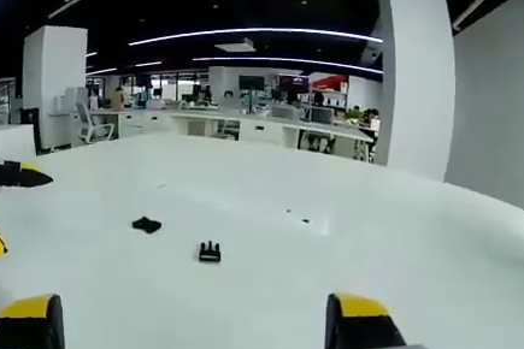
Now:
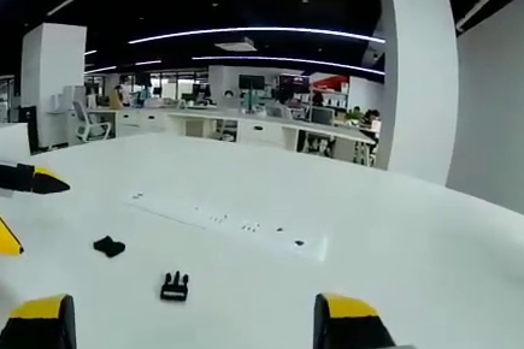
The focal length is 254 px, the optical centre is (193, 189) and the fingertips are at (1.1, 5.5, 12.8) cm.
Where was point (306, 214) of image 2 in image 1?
[310, 208]
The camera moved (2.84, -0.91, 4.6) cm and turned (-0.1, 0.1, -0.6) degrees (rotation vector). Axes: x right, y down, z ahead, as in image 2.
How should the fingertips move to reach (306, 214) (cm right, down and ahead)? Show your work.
In image 1: (310, 208)
Lens distortion: small
Without the rotation = (310, 208) rotated by (0.1, -0.1, 0.6) degrees = (309, 209)
Parallax in y = 209 − 214 = -5 px, too small to triangulate
Depth ≈ 33.1 cm
Right of the camera ≈ 15.9 cm
Down from the camera ≈ 3.6 cm
From the fingertips = (right, down, depth) − fingertips = (15.9, 3.6, 33.1) − (1.1, 5.5, 12.8) = (14.8, -1.9, 20.3) cm
Between the fingers? no
